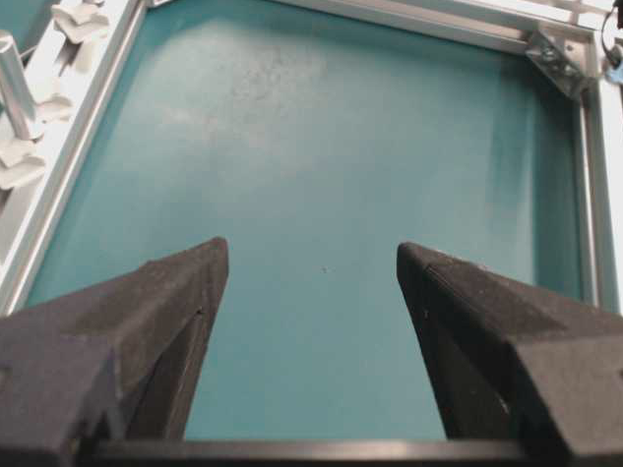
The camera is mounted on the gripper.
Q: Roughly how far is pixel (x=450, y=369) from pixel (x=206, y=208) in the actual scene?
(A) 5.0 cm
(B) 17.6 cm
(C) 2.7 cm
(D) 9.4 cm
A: B
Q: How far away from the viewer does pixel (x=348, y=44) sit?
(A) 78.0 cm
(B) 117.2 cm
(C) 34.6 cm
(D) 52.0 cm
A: C
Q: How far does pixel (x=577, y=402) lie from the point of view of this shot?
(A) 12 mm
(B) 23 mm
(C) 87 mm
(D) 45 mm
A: C
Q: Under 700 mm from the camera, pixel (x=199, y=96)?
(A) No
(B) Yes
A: B
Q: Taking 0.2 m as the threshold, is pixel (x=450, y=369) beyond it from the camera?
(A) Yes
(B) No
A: B
